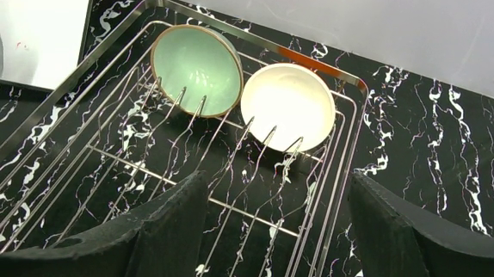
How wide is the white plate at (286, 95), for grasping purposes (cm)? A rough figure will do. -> 11cm.
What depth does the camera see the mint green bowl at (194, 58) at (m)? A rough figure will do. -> 0.42m.
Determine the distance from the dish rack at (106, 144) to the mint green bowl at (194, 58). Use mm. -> 160mm.
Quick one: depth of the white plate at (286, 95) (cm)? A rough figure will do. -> 42cm.
